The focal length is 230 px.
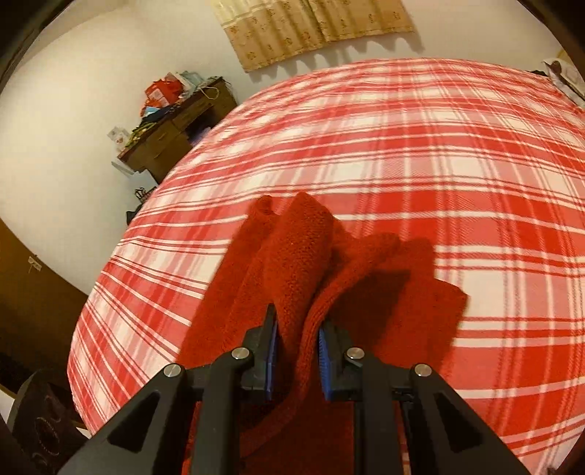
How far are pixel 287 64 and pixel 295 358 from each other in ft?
7.080

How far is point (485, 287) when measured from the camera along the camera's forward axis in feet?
0.444

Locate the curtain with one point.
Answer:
(311, 26)

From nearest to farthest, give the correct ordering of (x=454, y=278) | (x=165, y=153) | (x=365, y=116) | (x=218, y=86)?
(x=454, y=278) < (x=365, y=116) < (x=165, y=153) < (x=218, y=86)

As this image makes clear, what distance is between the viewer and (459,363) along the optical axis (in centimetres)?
11.8

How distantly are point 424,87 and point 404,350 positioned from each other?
582mm

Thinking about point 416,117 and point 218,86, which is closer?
point 416,117

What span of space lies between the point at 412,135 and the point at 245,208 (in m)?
0.283

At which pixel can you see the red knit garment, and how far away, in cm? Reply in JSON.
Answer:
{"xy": [300, 255], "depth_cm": 11.5}

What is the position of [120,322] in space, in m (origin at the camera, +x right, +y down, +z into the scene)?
(-0.343, 0.139, 0.327)

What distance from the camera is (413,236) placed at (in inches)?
7.60

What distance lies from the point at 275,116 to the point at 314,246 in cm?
58.7

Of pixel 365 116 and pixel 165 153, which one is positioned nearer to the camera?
pixel 365 116

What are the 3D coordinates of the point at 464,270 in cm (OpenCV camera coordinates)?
(14.5, 1.7, 15.3)

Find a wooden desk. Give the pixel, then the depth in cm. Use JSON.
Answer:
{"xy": [171, 128], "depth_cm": 140.5}

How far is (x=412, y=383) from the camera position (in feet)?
0.200

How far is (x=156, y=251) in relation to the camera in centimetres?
40.0

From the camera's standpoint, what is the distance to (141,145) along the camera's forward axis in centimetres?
128.3

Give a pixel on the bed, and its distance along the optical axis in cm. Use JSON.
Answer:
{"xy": [456, 154], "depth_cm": 22.1}

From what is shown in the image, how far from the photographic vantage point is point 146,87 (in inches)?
56.68

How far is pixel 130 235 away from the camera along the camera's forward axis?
20.04 inches
